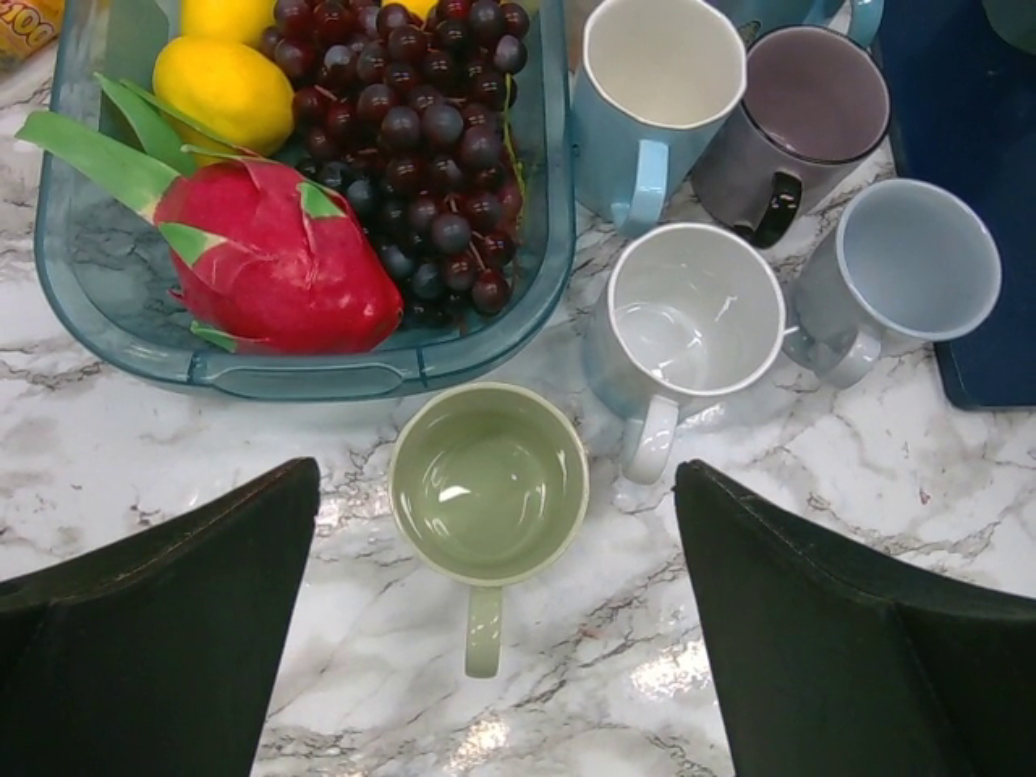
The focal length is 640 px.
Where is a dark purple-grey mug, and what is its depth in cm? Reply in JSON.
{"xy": [811, 117], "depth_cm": 39.0}
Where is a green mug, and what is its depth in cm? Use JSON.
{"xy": [488, 470], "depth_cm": 35.9}
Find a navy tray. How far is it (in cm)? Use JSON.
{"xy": [962, 84], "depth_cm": 46.0}
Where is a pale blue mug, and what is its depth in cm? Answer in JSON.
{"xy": [659, 76], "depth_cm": 33.3}
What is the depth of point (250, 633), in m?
0.113
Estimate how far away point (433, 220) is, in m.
0.322
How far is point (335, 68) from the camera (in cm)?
34.7
